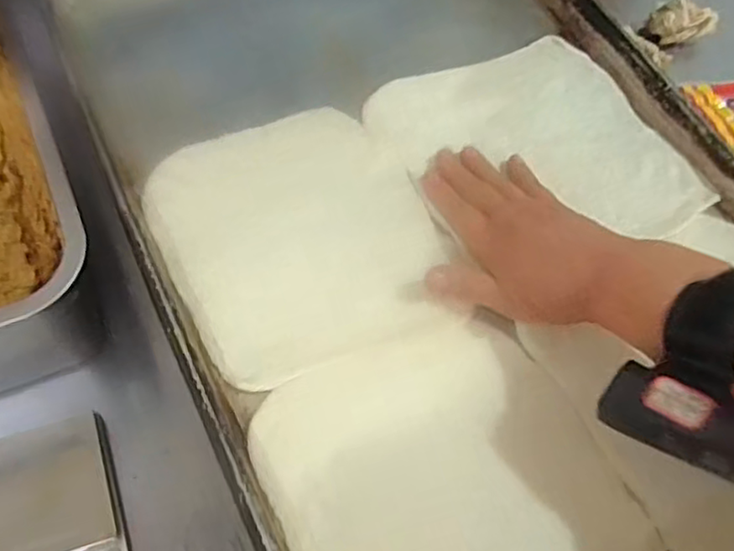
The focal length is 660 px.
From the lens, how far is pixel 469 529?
0.376m

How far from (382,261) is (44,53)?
29.8 centimetres

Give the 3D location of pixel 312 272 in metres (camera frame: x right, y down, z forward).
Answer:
(-0.038, -0.001, 0.444)

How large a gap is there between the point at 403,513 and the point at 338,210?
0.693 ft

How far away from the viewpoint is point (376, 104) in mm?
507

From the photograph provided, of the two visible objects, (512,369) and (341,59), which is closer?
(512,369)

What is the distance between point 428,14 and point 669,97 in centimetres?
20.0

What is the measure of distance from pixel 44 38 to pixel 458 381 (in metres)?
0.394

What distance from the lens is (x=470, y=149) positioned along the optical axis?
494mm

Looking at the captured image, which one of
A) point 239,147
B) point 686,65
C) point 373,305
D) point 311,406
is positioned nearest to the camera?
point 311,406

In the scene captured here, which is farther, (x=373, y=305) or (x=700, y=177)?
(x=700, y=177)

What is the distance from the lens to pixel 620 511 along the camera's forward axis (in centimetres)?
38.5

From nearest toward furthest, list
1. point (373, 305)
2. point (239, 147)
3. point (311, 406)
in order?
point (311, 406), point (373, 305), point (239, 147)

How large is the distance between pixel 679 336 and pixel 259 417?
233 mm

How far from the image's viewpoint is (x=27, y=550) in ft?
1.430

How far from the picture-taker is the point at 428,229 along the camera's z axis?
18.22 inches

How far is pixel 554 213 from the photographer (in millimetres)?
438

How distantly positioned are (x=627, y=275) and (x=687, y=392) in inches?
2.79

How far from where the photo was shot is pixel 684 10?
2.455 feet

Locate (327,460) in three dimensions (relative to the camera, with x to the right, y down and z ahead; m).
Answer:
(-0.024, 0.109, 0.382)

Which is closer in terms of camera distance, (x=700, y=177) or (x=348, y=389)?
(x=348, y=389)

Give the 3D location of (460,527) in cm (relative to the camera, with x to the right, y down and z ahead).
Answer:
(5.2, 14.5, 37.6)

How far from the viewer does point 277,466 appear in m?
0.374
